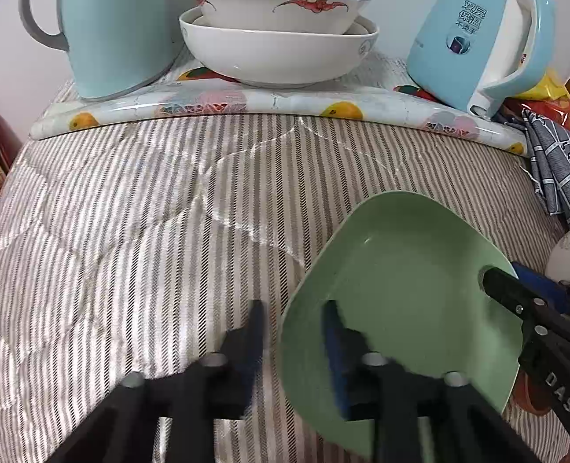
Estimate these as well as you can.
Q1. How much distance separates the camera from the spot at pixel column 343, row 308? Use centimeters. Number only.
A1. 13.6

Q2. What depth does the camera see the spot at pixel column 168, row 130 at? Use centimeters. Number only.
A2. 20.5

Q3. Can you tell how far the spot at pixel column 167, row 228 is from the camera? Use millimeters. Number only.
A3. 166

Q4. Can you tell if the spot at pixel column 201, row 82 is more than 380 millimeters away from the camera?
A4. No.

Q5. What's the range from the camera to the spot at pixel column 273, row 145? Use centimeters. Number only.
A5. 20.5

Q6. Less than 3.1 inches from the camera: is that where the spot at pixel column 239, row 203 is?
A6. No.

